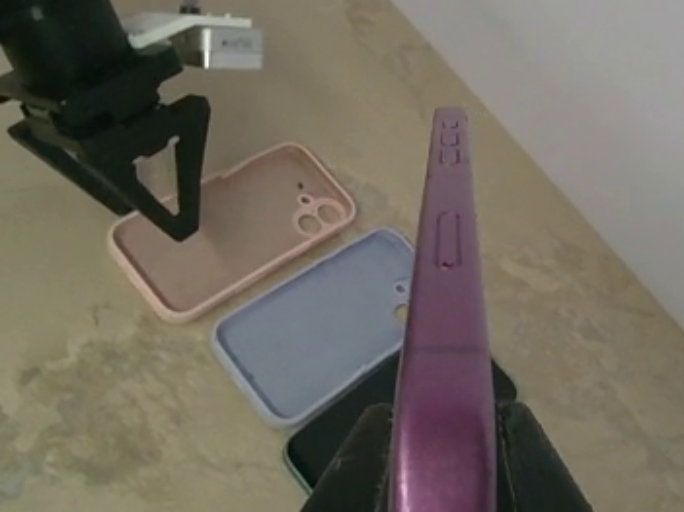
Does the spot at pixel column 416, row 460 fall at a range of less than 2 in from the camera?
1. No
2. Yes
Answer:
1
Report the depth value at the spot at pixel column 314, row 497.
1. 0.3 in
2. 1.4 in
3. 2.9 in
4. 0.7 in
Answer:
3
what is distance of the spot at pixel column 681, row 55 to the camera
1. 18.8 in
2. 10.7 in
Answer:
1
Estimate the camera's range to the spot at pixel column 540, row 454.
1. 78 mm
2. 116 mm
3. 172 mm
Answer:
1
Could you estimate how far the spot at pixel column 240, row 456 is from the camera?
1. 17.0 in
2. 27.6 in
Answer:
1
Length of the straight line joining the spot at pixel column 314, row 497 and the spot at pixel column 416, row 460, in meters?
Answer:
0.010 m
